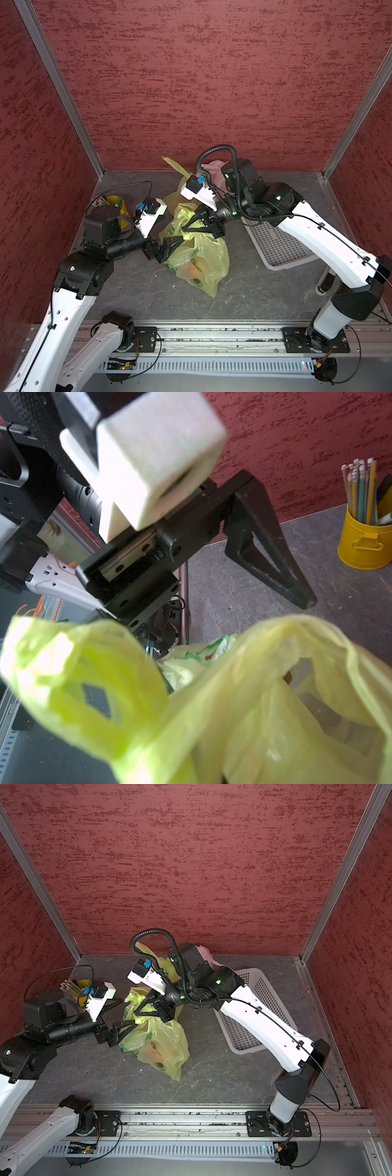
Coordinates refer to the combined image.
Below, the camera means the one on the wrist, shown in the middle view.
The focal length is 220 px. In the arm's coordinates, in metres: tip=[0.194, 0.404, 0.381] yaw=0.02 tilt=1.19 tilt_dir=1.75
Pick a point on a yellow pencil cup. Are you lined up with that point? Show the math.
Yellow pencil cup: pixel (374, 531)
Spot straight below the gripper: (262, 761)
Offset right in the image ≈ 0.257 m
Offset up in the image ≈ 0.279 m
Image right, in the arm's axes = (cos(yaw), sin(yaw)) = (cos(0.02), sin(0.02)) = (1.000, 0.020)
Image up, in the arm's axes = (-sin(yaw), cos(yaw)) = (-0.020, 1.000)
Move = offset right · image right + offset up · image up = 0.257 · (1.000, 0.020) + 0.279 · (-0.020, 1.000) = (0.251, 0.284) m
New position = tip + move = (0.194, 0.404) + (0.251, 0.284) = (0.445, 0.688) m
Distance to move = √(0.251² + 0.284²) = 0.379 m
Lined up (within 0.02 m)? 0.379 ≥ 0.02, so no
